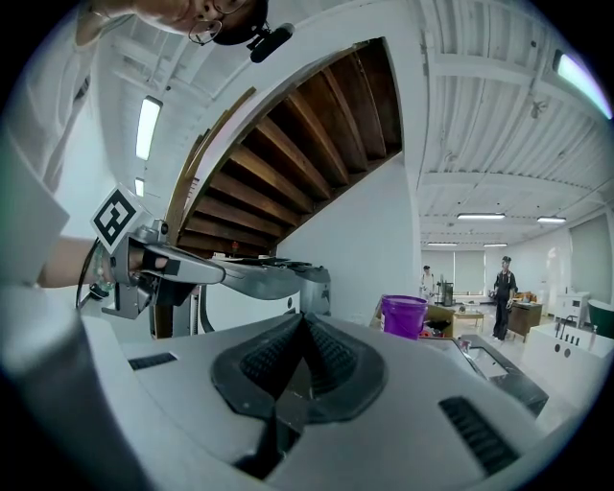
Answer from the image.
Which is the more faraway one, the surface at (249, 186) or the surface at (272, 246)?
the surface at (272, 246)
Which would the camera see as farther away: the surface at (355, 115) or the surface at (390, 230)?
the surface at (390, 230)
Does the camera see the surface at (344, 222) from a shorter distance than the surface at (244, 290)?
no
